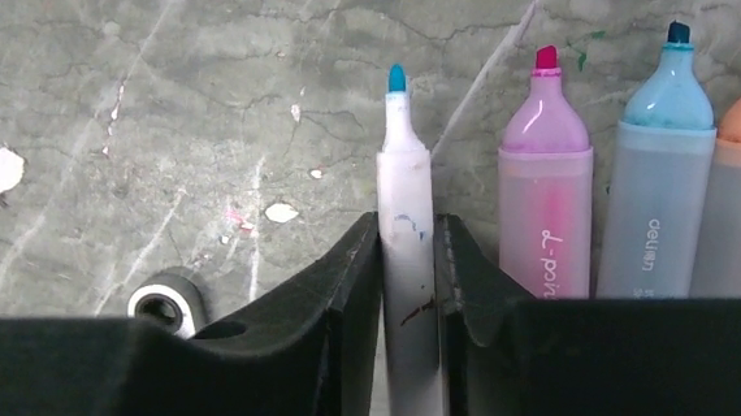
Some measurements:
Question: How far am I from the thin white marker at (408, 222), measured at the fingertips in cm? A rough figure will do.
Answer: 1 cm

